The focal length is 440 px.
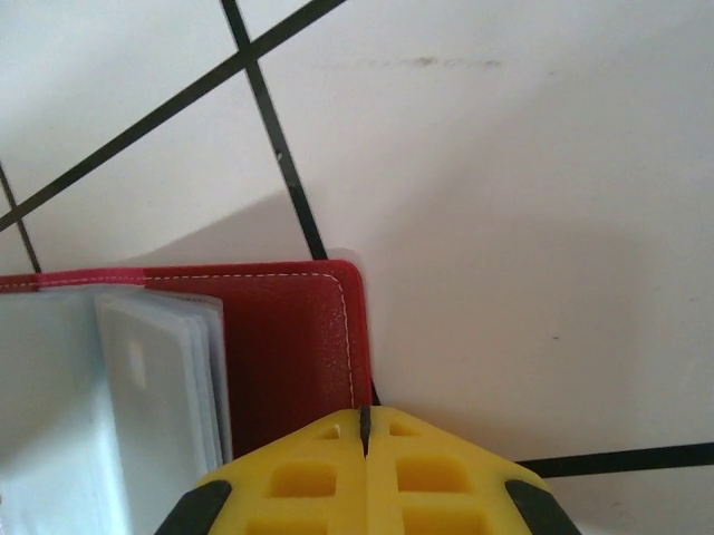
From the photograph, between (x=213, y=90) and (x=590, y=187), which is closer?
(x=590, y=187)

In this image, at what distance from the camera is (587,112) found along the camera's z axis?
72mm

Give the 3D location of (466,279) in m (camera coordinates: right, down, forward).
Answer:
(0.021, 0.001, 0.085)

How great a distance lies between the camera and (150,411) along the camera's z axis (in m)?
0.109

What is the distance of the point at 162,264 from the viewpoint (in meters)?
0.117

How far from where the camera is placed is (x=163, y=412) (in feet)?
0.345

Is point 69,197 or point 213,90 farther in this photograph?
point 69,197

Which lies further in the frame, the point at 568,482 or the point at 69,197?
the point at 69,197

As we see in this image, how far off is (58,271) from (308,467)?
11.1 cm

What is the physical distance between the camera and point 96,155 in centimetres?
12.0

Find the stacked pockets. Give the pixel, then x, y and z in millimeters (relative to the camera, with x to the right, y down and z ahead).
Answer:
(157,380), at (-47, 26, 104)

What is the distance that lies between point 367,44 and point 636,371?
77 millimetres

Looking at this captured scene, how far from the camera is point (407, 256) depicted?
0.291 ft

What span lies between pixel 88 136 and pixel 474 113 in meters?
0.104

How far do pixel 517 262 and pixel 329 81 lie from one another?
51mm

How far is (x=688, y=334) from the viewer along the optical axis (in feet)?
0.234

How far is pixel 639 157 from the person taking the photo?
0.070m

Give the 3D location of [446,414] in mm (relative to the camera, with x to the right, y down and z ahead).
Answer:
(19, 29, 91)
